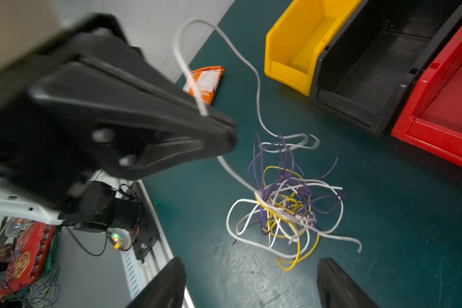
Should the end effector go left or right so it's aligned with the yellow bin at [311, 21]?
Right, I think.

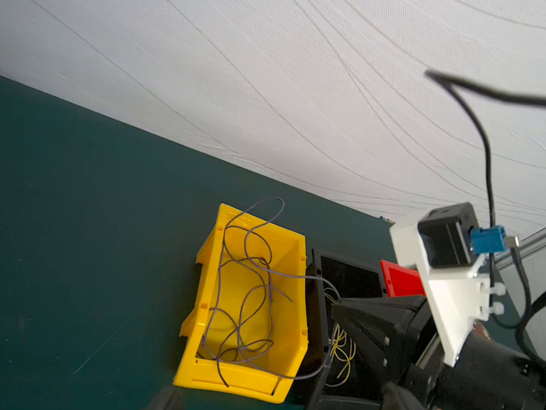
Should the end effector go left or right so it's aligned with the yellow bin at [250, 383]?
Left, I think.

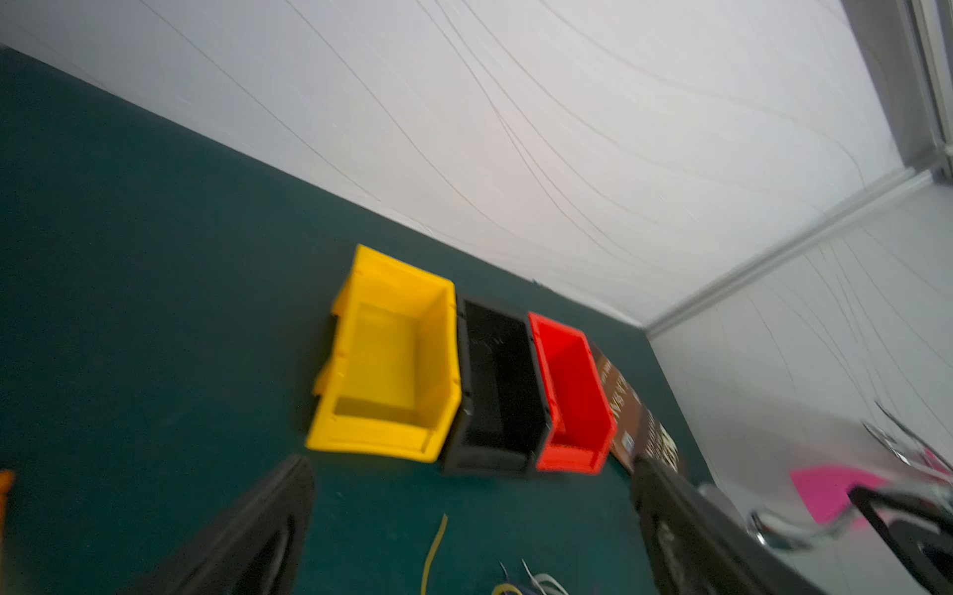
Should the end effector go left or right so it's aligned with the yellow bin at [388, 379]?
Left, I think.

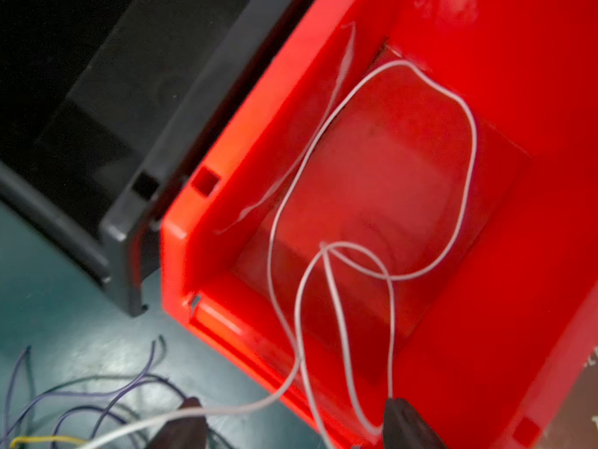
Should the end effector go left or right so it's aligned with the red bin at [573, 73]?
Right, I think.

